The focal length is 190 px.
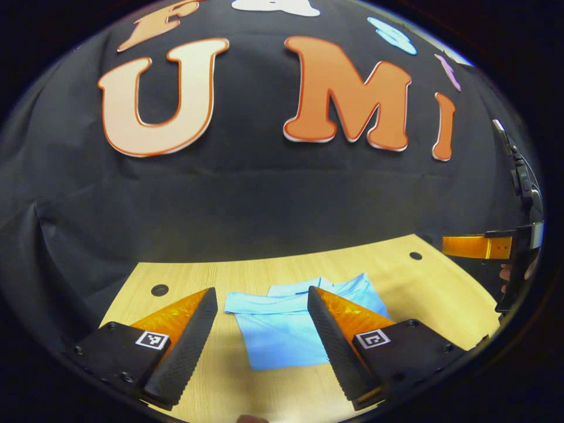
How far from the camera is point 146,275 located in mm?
466

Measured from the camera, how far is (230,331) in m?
0.32

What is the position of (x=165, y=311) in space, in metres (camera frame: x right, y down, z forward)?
(-0.074, 0.074, 0.089)

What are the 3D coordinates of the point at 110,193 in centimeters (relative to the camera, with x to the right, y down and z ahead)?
(-43.8, -5.8, 33.3)

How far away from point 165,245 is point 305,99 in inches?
22.12

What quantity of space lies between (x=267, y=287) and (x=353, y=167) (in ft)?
1.38

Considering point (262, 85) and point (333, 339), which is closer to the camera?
point (333, 339)

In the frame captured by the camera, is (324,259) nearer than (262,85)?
No

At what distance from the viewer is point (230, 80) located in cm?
28.3

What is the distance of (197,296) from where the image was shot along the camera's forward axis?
118 mm

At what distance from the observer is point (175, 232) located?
1.458ft

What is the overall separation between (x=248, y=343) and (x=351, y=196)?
1.557 feet

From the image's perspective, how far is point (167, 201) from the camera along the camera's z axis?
39.0 cm

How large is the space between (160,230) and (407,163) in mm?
750

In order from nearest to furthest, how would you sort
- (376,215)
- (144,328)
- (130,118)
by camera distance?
(144,328) → (130,118) → (376,215)

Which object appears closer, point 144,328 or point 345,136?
point 144,328

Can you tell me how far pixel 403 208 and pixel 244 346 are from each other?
2.140 ft

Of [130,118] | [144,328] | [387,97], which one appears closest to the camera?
[144,328]

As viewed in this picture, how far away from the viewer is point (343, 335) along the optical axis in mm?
75

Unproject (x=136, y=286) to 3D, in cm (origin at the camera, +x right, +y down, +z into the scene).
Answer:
(-44.6, 26.6, 41.0)

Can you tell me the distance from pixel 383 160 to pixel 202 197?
0.48 m

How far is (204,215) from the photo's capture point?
0.43 metres

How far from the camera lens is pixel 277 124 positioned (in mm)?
353
